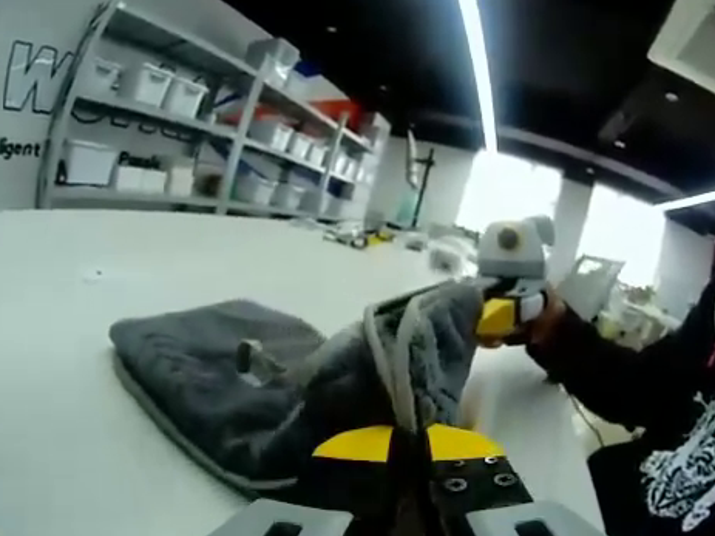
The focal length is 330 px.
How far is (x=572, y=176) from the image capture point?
4933mm

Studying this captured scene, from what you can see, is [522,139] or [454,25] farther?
[522,139]

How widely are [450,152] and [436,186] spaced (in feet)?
2.464

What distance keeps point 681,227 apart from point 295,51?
7.090m

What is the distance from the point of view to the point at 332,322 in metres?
0.421

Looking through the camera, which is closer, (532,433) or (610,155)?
(532,433)

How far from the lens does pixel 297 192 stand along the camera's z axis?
3563 mm

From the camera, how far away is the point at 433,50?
294.0cm

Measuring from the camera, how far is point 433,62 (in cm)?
320.6

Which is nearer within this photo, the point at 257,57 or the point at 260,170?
the point at 257,57

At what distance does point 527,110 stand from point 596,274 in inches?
157.19

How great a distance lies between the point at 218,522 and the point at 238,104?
11.466ft

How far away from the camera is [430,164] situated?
2.334m

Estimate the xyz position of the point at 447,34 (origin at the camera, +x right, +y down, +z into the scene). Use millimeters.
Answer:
(795, -2352, 2579)

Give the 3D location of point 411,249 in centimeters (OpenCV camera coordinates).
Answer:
(29.4, -10.2, 177.1)

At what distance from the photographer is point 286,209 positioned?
11.200 feet

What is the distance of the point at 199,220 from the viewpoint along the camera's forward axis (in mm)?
1006
